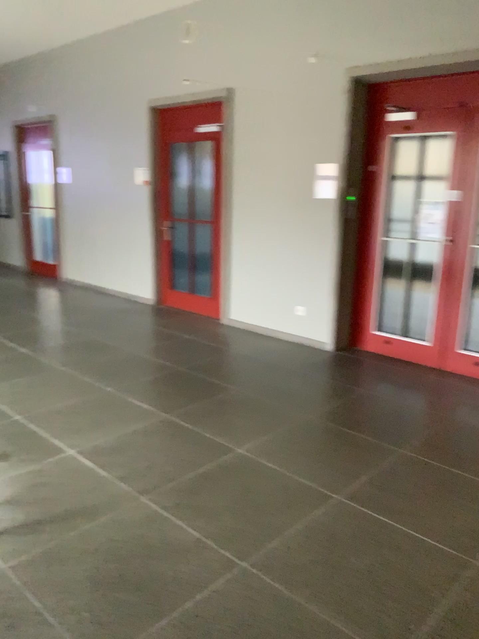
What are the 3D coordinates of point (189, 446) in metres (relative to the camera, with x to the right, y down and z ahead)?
(-0.29, 0.79, 3.15)

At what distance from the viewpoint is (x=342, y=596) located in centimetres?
200

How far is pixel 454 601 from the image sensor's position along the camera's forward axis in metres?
1.99

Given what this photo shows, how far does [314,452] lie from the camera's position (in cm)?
311

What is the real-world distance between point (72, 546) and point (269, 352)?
2.94 meters

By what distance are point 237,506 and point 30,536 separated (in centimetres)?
93

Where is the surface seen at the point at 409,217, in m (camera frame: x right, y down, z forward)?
(1.48, -0.83, 4.62)

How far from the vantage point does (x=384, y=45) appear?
4.29 metres

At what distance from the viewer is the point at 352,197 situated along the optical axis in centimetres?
475

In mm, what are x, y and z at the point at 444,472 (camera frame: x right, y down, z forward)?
(1124, 871, 2916)

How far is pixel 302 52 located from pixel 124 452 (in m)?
3.78

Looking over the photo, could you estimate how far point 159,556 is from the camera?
220 centimetres

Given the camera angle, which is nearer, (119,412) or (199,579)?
(199,579)

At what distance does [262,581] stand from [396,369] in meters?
2.86

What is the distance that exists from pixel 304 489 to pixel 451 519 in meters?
0.70

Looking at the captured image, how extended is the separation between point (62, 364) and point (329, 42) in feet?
11.7

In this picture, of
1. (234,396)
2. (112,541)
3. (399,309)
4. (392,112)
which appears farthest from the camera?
(399,309)

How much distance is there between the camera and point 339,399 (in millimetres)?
3883

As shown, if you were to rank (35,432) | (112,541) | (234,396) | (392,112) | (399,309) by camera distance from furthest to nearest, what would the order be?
(399,309)
(392,112)
(234,396)
(35,432)
(112,541)

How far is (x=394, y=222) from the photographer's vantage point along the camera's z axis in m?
4.74

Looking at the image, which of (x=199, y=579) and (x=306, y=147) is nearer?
(x=199, y=579)

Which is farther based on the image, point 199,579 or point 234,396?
point 234,396

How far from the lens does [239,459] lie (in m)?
3.01
